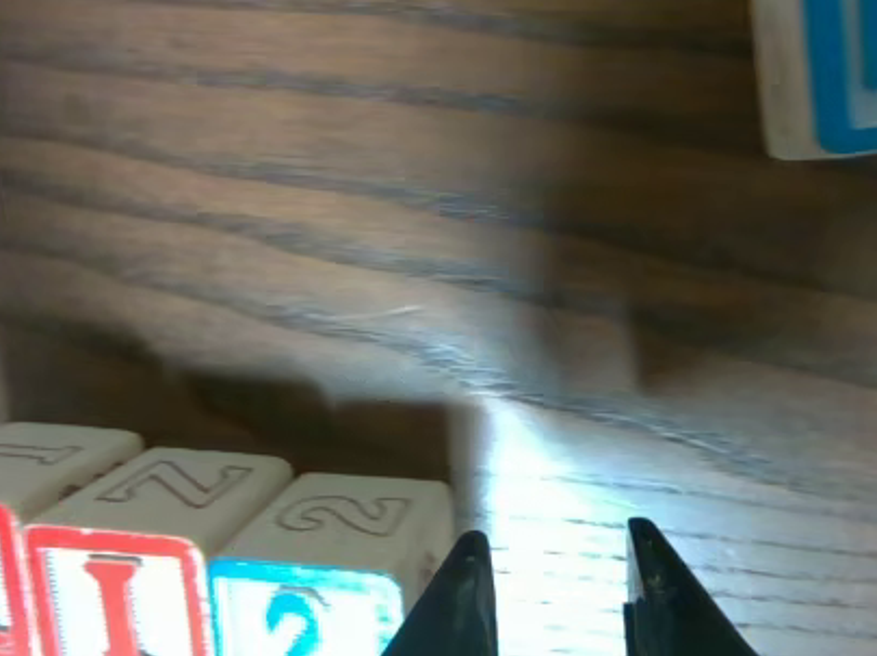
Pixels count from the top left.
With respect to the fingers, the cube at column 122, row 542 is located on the left.
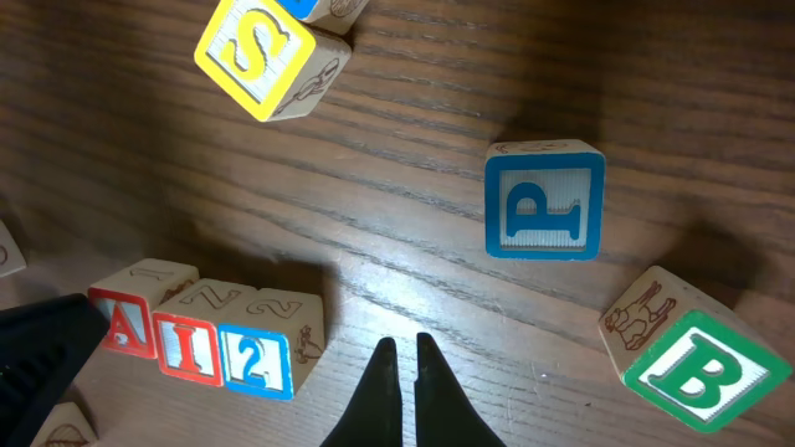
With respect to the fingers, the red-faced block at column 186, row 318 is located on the left.
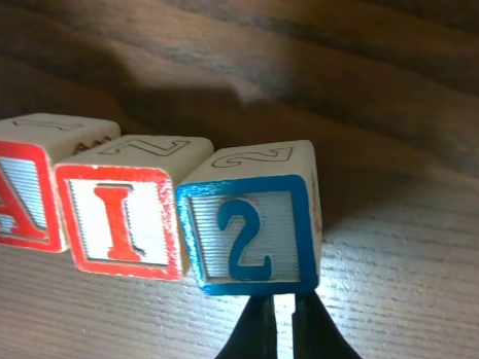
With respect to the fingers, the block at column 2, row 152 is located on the left.
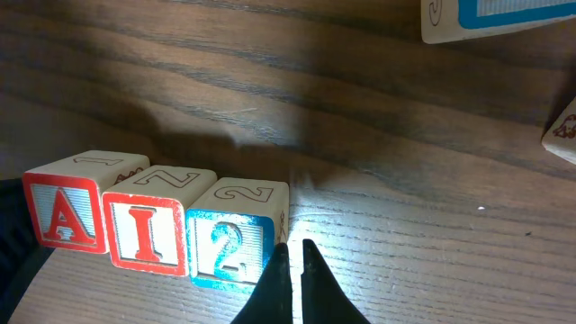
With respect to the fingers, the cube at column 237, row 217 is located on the left.
